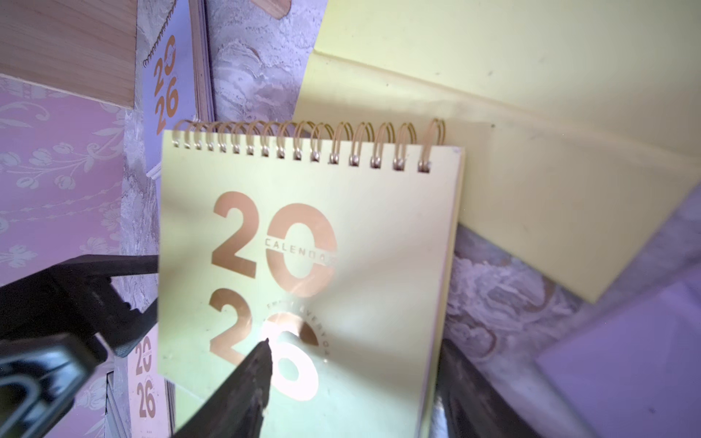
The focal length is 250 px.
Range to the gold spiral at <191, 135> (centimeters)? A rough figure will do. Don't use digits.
Thirteen centimetres

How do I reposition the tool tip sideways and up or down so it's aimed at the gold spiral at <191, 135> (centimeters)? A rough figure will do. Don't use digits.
Left eight centimetres and up seven centimetres

